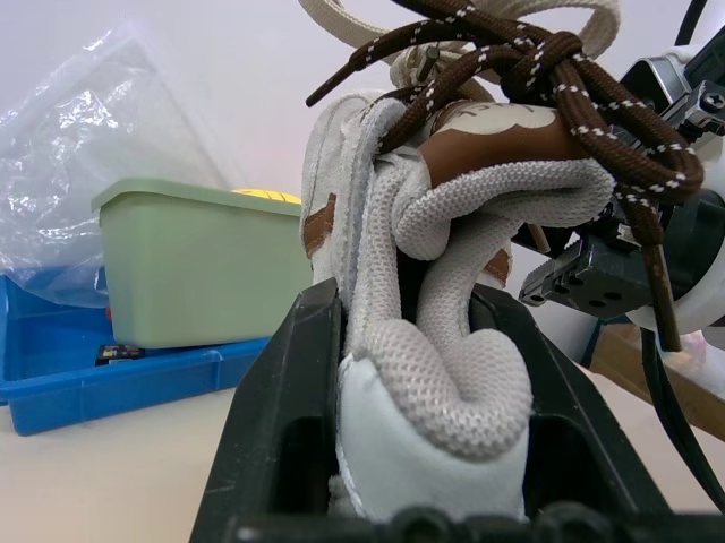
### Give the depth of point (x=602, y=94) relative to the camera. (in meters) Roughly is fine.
Estimated at 0.07 m.

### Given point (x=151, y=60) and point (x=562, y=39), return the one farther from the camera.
It would be point (x=151, y=60).

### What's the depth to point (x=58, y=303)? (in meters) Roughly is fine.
About 0.47 m from the camera.

